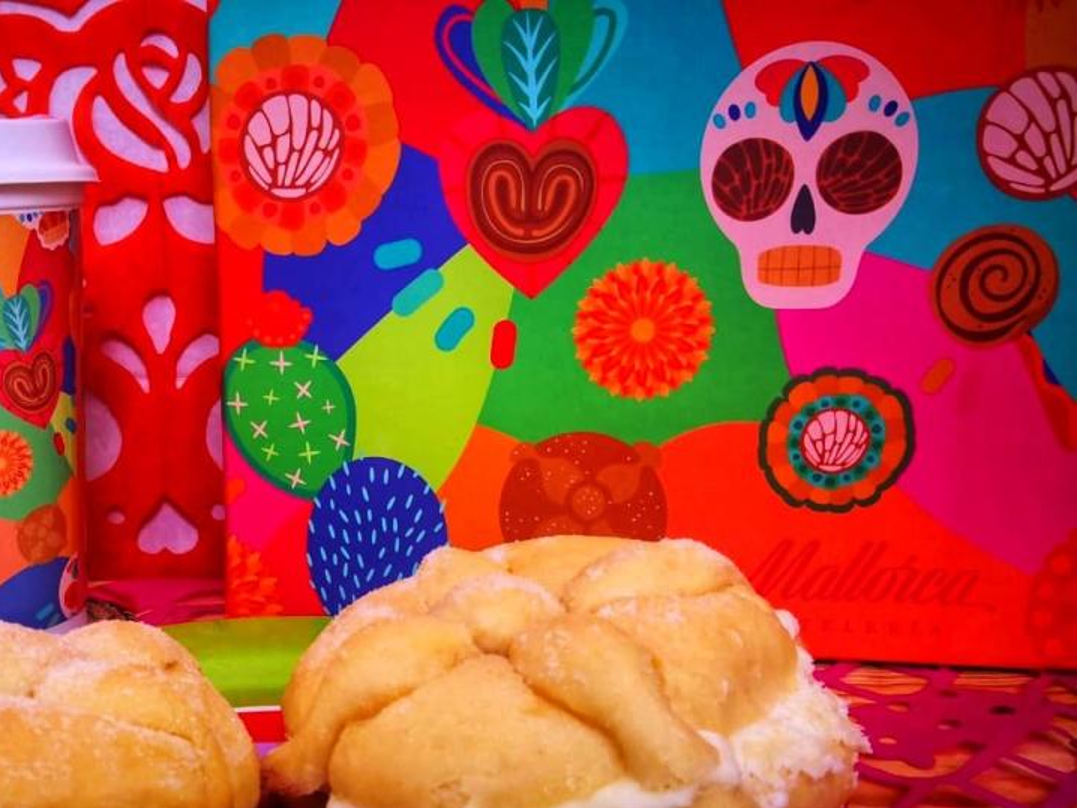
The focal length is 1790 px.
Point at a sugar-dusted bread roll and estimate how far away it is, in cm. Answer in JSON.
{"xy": [566, 726], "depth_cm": 39.9}
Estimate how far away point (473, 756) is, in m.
0.399
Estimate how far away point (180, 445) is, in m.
0.614
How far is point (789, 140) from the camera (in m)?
0.510
